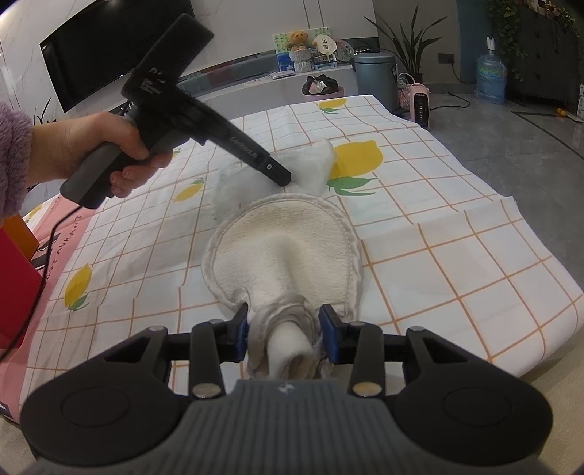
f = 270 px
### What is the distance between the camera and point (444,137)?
Approx. 114.1 cm

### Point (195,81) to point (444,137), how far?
Approx. 160.5 cm

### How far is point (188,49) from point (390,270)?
Approx. 20.9 cm

